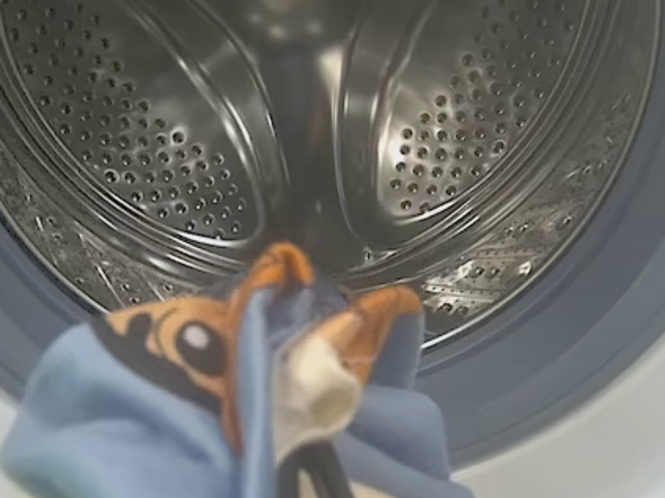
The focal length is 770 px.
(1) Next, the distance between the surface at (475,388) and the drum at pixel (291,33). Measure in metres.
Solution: about 0.305 metres
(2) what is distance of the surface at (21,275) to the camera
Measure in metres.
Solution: about 0.331 metres
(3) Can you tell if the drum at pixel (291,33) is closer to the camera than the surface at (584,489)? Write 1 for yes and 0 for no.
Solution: 0
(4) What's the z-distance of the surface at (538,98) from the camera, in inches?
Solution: about 23.8 inches
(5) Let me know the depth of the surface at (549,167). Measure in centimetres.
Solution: about 60.9 centimetres
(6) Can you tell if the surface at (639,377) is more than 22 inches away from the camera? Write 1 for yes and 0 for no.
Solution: 0
